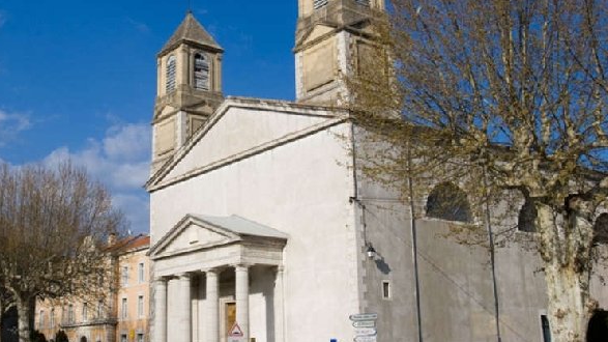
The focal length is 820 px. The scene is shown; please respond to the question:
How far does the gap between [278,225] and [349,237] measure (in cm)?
408

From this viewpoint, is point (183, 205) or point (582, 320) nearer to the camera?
point (582, 320)

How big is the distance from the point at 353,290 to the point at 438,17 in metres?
10.5

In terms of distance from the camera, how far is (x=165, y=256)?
32478 millimetres

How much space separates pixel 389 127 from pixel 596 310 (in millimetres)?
8481

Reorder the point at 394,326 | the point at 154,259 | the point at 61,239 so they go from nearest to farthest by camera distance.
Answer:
the point at 394,326 → the point at 154,259 → the point at 61,239

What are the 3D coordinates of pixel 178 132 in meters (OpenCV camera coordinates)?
(-6.17, -1.91, 40.30)

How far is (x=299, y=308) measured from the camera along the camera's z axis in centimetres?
2904

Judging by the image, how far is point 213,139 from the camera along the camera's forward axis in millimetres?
34989

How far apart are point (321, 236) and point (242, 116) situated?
7336mm

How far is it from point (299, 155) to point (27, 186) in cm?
1698

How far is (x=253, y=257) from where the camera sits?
95.9 feet

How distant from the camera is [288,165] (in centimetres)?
3058

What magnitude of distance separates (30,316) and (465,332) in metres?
23.8

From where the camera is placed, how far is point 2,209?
3974cm

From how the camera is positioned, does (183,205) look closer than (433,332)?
No

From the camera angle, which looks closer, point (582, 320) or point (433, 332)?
point (582, 320)

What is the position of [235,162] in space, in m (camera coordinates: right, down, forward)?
(-2.77, -0.36, 33.32)

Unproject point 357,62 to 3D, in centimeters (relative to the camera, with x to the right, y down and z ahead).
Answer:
(199, -402, 3082)

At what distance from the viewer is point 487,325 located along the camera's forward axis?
3013 cm

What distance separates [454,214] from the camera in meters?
30.1

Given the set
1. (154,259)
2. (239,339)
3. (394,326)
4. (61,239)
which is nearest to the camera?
(239,339)

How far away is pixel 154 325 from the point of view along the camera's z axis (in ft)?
108
